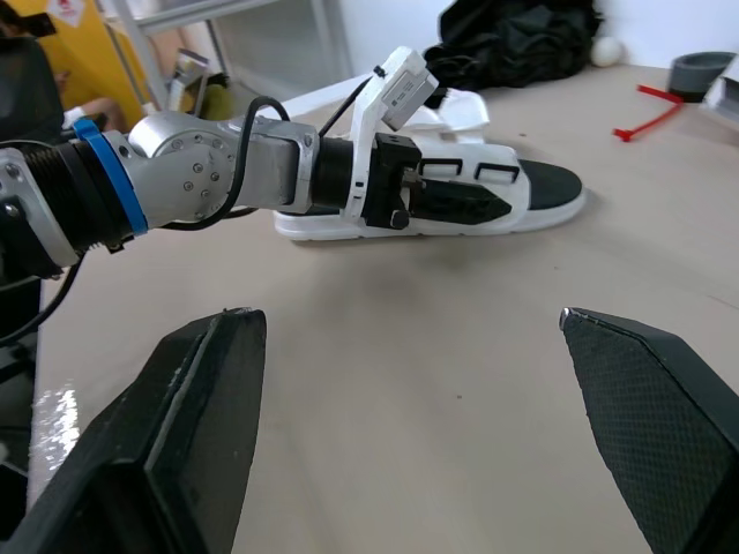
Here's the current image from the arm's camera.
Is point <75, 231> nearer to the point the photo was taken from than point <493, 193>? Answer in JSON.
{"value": true}
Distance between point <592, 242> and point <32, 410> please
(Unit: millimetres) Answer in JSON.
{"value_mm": 412}
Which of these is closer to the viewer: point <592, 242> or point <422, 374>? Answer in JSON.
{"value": "point <422, 374>"}
